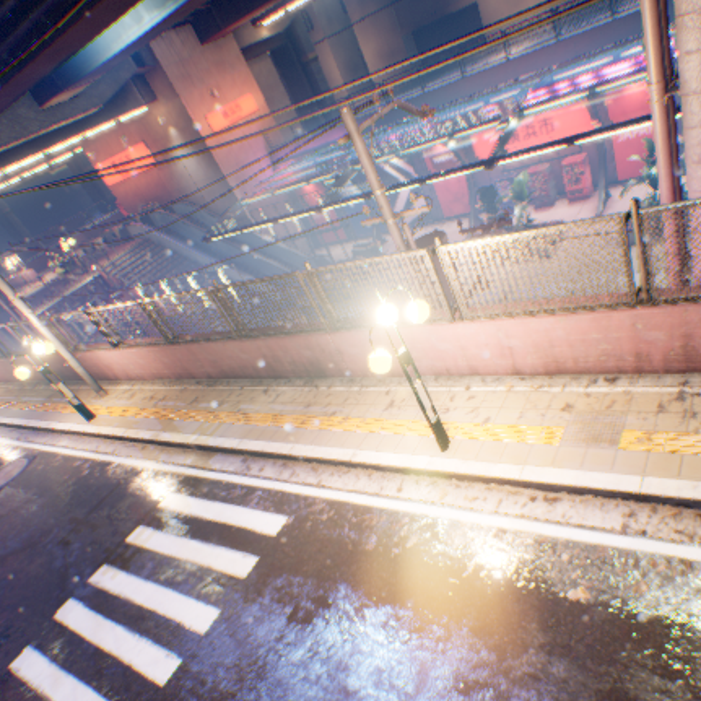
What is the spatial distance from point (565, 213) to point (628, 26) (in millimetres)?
7964

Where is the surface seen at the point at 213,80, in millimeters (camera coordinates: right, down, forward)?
(-8150, -16387, 35701)

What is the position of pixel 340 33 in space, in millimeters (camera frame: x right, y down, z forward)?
(-475, -30350, 55184)

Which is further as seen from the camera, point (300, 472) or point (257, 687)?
point (300, 472)

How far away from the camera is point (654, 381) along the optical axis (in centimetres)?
632

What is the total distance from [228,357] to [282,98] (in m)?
37.7

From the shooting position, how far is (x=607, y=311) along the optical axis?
633 cm

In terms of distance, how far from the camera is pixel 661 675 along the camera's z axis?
382 cm

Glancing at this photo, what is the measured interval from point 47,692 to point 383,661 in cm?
493

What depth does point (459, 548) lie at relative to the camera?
5.83 meters

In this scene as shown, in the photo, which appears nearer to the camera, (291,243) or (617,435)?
(617,435)

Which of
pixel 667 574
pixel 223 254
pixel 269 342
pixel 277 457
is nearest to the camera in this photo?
pixel 667 574

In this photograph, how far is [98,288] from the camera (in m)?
34.6

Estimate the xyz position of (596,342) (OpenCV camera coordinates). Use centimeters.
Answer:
(326, -9, 661)

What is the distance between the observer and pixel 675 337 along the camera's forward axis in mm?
5979

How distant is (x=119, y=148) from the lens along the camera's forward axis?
39.7 m

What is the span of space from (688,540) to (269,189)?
2677 centimetres

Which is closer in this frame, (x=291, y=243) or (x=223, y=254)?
(x=223, y=254)

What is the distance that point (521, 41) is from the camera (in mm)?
42844

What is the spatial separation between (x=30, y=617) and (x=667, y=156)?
38.4ft

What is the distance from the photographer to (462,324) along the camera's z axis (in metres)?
7.67

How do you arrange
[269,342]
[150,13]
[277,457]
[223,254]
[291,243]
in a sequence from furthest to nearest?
[291,243], [223,254], [150,13], [269,342], [277,457]

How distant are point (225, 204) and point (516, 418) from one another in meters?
33.8
